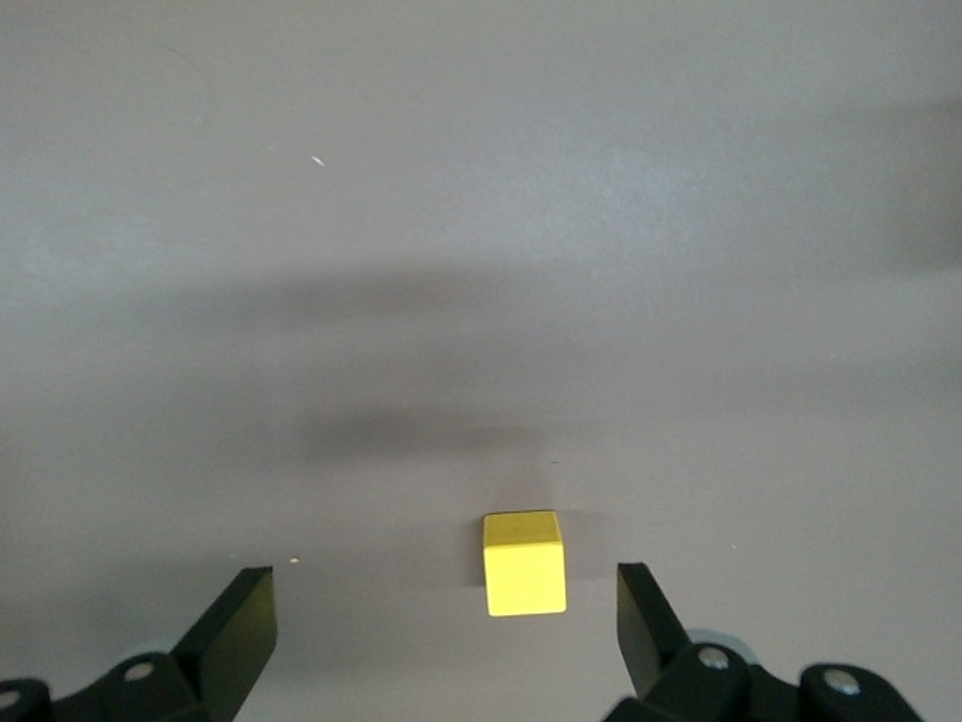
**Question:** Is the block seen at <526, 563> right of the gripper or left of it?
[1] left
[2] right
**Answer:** 2

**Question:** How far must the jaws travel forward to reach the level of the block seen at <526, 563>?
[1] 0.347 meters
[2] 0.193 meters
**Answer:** 2

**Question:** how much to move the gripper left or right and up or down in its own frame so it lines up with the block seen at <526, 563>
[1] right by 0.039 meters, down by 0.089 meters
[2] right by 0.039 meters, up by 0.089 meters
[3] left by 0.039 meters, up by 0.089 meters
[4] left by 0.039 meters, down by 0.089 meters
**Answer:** 1

